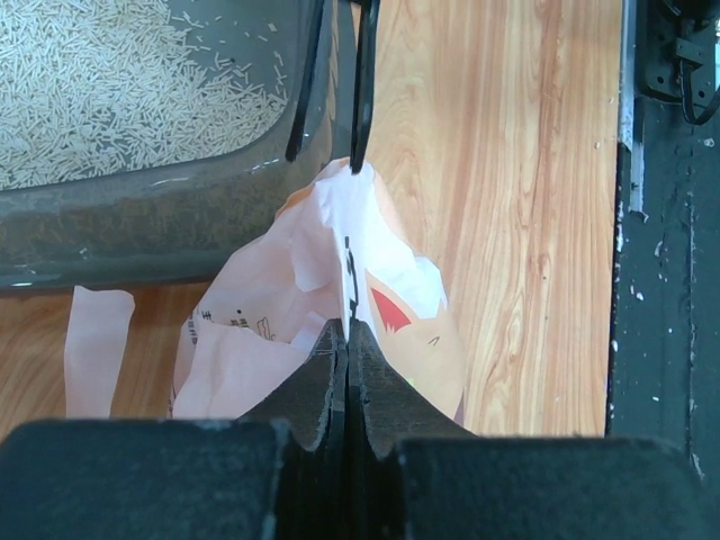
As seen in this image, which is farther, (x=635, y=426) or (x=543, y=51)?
(x=543, y=51)

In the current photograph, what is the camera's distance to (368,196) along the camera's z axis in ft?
0.576

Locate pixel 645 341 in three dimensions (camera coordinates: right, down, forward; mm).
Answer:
(204, 51, 348)

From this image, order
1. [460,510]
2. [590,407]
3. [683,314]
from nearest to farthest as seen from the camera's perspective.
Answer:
[460,510]
[590,407]
[683,314]

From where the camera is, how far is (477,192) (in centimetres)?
34.0

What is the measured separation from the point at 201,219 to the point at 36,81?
0.551ft

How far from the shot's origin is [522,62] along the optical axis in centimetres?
37.2

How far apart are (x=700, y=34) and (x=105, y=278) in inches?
19.21

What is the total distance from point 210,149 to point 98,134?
0.209ft

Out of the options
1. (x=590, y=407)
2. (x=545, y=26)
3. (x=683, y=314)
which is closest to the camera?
(x=590, y=407)

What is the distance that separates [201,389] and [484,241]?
22.0 centimetres

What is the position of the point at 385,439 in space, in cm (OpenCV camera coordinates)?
(0.4, 2.5, 7.0)

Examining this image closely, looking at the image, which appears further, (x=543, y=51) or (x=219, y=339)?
(x=543, y=51)

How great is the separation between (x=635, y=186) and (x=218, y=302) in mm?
331

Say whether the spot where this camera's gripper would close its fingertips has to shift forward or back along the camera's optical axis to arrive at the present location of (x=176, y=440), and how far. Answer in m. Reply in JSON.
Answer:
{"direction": "back", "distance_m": 0.116}

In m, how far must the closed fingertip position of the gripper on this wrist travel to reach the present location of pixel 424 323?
0.058

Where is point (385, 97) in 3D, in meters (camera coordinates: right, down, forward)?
(0.017, -0.119, 0.336)

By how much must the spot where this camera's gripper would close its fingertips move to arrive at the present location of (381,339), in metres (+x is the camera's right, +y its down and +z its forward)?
(0.012, 0.007, 0.035)

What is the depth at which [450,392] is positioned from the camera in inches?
8.60

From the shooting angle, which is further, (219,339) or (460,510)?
(219,339)

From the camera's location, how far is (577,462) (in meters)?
0.033

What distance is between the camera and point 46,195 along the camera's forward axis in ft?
0.573

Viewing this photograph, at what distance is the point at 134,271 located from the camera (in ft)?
0.689

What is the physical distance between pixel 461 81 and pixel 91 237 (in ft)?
0.897

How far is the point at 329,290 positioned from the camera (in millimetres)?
163

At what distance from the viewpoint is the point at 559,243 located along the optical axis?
0.348 m

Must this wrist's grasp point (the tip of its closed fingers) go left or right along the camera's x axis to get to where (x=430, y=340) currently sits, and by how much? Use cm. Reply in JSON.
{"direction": "right", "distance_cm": 3.3}
